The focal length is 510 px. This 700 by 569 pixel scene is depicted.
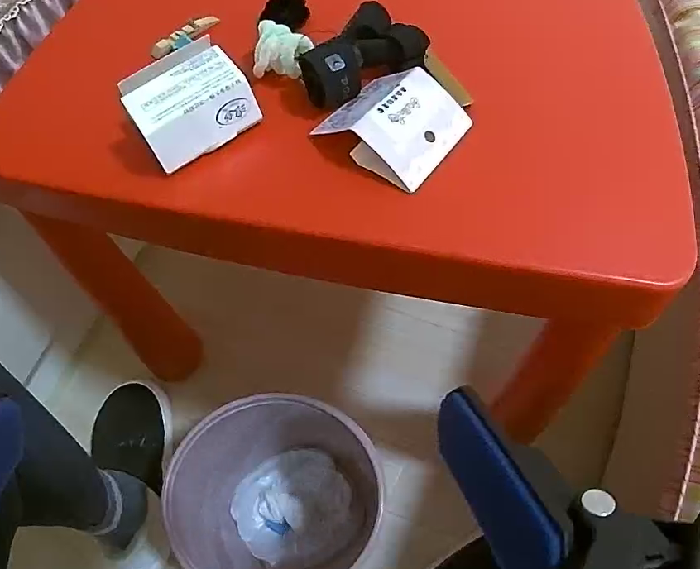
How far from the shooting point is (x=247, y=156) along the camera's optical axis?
28.0 centimetres

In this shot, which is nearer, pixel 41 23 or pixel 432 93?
pixel 432 93

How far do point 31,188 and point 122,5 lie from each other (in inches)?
8.61

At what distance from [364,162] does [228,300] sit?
552 mm

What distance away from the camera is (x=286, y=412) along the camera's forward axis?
50.8 cm

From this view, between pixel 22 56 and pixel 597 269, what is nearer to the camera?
pixel 597 269

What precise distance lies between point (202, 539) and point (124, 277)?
304 mm

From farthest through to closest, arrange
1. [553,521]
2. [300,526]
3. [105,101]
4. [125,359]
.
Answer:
[125,359] → [300,526] → [105,101] → [553,521]

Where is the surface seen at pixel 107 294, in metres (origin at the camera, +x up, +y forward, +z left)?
(-0.012, 0.511, 0.263)

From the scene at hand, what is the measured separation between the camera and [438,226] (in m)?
0.25

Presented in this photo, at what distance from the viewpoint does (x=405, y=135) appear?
0.843 feet

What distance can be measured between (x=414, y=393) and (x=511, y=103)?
476 mm

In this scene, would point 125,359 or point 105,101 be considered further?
point 125,359

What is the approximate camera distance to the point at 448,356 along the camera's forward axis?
2.325 ft

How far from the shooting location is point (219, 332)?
2.455 feet

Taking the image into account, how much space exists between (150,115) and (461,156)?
171mm

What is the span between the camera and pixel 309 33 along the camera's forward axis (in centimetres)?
33.2

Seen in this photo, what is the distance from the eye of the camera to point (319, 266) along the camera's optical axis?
27.4 centimetres

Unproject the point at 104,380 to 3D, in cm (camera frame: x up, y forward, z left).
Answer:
(-15.3, 70.6, 36.8)

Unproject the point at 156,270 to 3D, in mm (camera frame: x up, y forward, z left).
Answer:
(23, 807, 320)

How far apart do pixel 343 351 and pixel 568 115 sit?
0.51m

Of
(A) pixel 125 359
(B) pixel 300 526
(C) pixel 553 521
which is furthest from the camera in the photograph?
(A) pixel 125 359

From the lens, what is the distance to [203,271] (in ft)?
2.62
